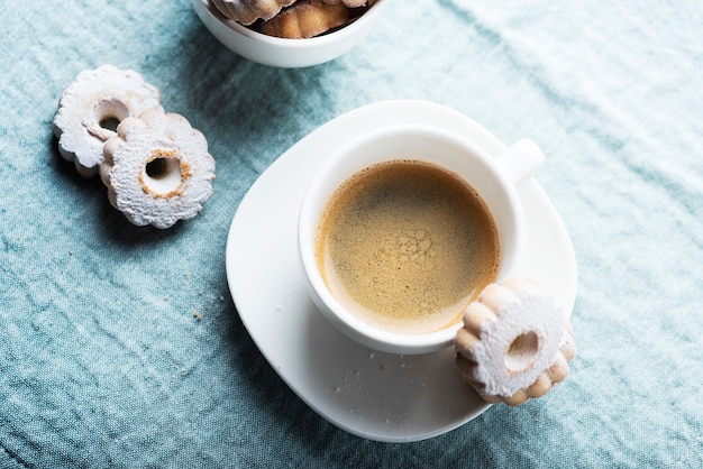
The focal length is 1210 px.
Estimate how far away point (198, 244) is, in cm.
50.3
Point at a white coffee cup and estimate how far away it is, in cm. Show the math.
Position in the image: (435, 153)
Opposite edges: (313, 299), (529, 141)
Size in pixels = √((529 - 313)² + (299 - 141)²) = 268 px
Actual size ≈ 10.0 cm
Distance = focal length × actual size / size in pixels = 1210 × 10.0 / 268 = 45.1 cm
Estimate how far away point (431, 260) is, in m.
0.476
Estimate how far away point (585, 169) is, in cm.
52.0
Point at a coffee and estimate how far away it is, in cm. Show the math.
Position in the image: (405, 246)
Opposite edges: (318, 230), (498, 261)
Size in pixels = √((498 - 318)² + (261 - 230)²) = 183 px
Actual size ≈ 7.2 cm
Distance = focal length × actual size / size in pixels = 1210 × 7.2 / 183 = 47.6 cm
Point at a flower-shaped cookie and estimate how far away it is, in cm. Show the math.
Position in the image: (513, 342)
Opposite edges: (499, 401), (530, 281)
Size in pixels = √((530 - 499)² + (401 - 281)²) = 124 px
Actual size ≈ 4.5 cm
Distance = focal length × actual size / size in pixels = 1210 × 4.5 / 124 = 43.9 cm
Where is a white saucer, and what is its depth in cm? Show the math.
Position in the image: (327, 350)
Opposite edges: (313, 131), (408, 441)
Size in pixels = √((408 - 313)² + (441 - 131)²) = 324 px
Actual size ≈ 12.6 cm
Distance = focal length × actual size / size in pixels = 1210 × 12.6 / 324 = 47.1 cm
